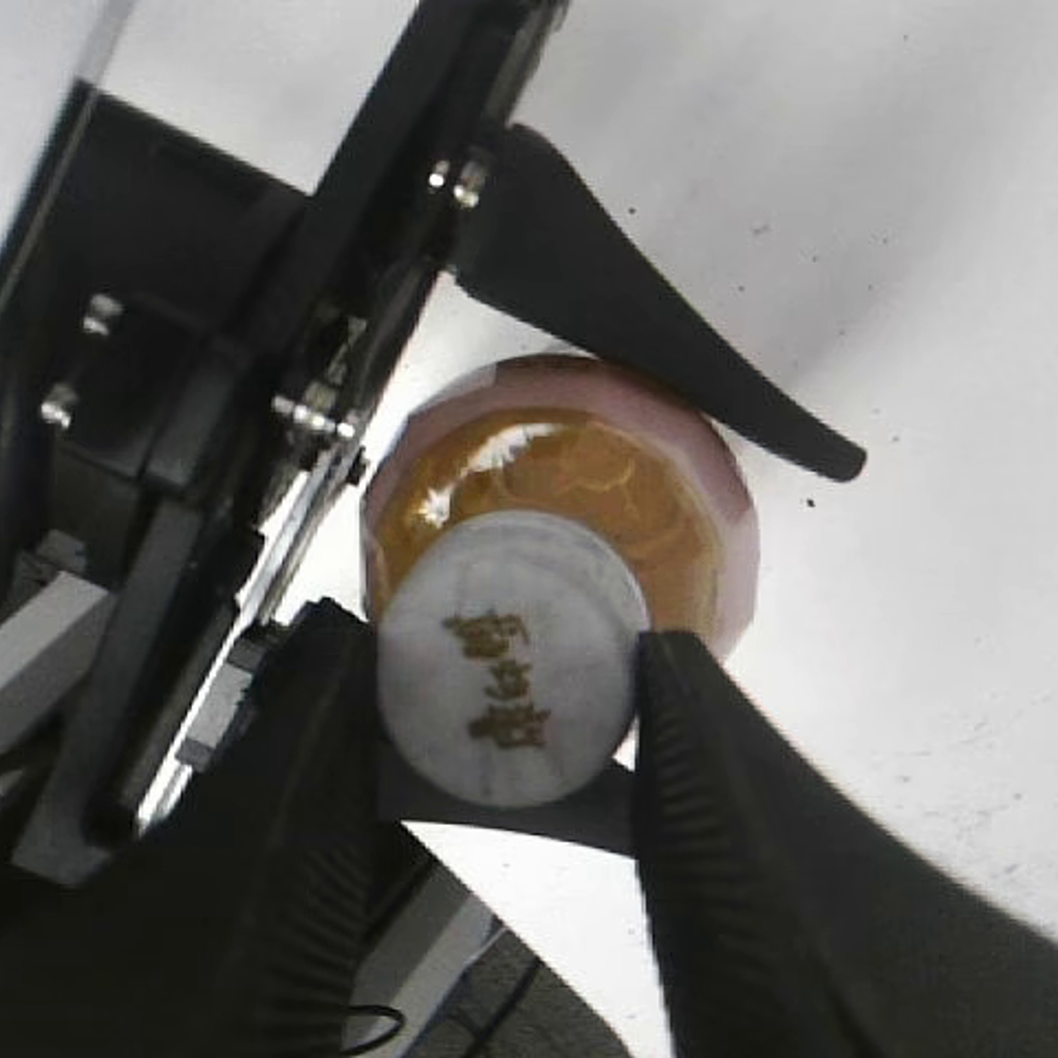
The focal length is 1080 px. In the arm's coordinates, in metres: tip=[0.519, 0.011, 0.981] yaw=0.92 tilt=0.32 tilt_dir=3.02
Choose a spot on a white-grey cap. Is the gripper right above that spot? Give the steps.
White-grey cap: at (505, 671)
Going straight down, the gripper lands at: (510, 715)
Gap right in the picture ≈ 0.001 m
Gap up in the picture ≈ 0.010 m
Picture right, in the arm's axes = (cos(yaw), sin(yaw)) = (cos(0.92), sin(0.92)) = (0.606, 0.796)
Picture up, in the arm's axes = (-sin(yaw), cos(yaw)) = (-0.796, 0.606)
Move = gap right · picture right + gap up · picture up = 0.001 · (0.606, 0.796) + 0.010 · (-0.796, 0.606) = (-0.007, 0.007) m
Goal = tip + move = (0.519, 0.011) + (-0.007, 0.007) = (0.512, 0.018) m
Length of the move = √((-0.007)² + 0.007²) = 0.010 m
Lined up (within 0.02 m)? 0.010 < 0.02, so yes
